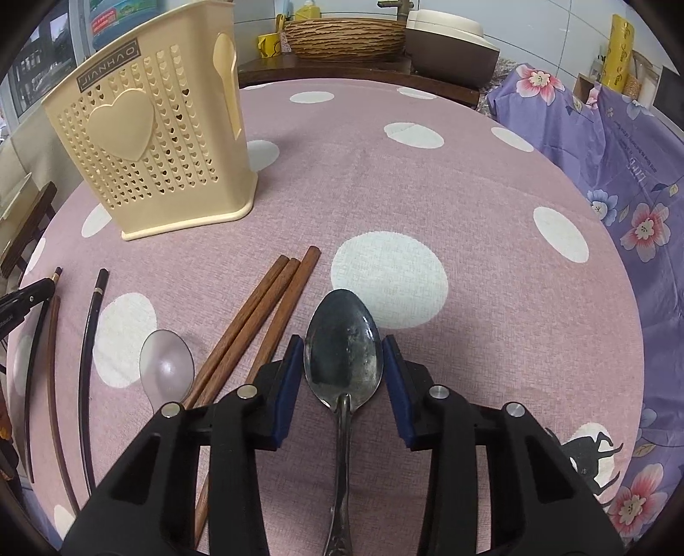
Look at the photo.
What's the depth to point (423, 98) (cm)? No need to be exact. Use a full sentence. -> From the lens, point (423, 98) is about 36 centimeters away.
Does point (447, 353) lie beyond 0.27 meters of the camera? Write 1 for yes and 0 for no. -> 0
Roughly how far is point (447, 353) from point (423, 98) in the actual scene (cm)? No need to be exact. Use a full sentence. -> The segment joining point (447, 353) and point (423, 98) has a length of 42 centimeters.
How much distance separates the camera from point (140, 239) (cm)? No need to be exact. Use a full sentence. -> Relative to the camera, point (140, 239) sits at a depth of 17 centimeters.
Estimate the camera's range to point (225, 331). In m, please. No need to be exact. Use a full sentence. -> Looking through the camera, point (225, 331) is about 0.13 meters away.
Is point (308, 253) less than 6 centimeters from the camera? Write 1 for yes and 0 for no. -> 0
